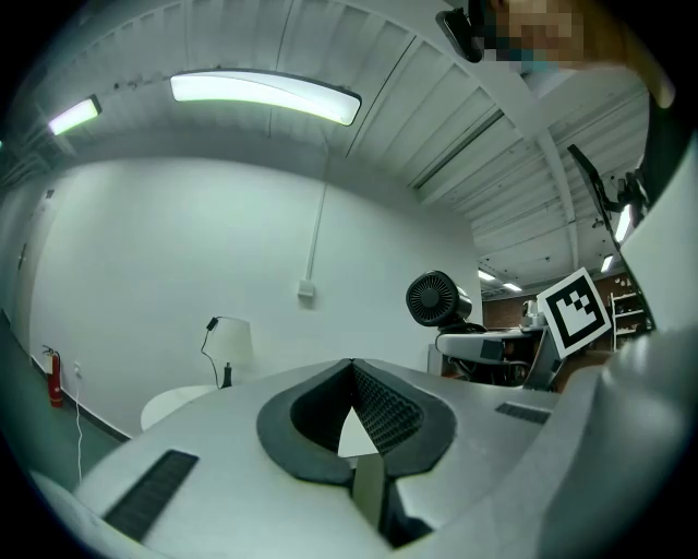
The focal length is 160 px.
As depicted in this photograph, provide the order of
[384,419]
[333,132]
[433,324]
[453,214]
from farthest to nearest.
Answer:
1. [453,214]
2. [333,132]
3. [433,324]
4. [384,419]

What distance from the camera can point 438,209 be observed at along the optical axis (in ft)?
5.412

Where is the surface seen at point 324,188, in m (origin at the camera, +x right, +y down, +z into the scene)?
(-0.194, -0.676, 1.131)

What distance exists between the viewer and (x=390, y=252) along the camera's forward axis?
123.3 centimetres

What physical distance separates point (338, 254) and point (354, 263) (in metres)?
0.124

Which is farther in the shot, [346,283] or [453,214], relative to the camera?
[453,214]

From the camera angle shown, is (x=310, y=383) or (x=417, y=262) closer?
(x=310, y=383)

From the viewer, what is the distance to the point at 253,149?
98.0 cm

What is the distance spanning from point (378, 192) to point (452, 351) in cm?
144.6

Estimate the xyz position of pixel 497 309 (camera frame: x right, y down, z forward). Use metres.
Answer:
(4.892, 1.024, 4.339)

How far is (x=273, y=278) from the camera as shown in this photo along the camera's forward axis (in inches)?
34.65

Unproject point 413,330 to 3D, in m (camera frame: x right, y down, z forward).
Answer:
(0.480, 0.391, 1.170)

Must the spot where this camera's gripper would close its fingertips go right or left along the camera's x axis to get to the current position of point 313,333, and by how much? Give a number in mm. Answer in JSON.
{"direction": "left", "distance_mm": 219}

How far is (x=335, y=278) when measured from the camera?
1.020 metres

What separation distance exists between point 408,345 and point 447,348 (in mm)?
1094

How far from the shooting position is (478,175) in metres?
1.226

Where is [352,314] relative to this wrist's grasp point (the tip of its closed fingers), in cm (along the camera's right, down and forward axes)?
(0.7, 17.4, 90.5)

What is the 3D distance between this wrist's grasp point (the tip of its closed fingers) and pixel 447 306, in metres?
0.128

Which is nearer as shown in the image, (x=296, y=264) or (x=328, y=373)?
(x=328, y=373)

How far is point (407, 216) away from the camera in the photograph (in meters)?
1.397

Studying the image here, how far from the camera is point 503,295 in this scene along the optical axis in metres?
4.085

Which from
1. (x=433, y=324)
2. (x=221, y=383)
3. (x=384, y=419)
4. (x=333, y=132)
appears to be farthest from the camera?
(x=333, y=132)

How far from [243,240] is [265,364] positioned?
2.326 ft

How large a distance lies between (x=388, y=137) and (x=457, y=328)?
59.29 inches

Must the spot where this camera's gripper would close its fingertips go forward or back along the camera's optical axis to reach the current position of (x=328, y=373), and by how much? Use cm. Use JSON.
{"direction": "back", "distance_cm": 2.5}

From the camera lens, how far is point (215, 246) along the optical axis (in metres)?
0.785

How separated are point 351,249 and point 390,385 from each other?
106.6cm
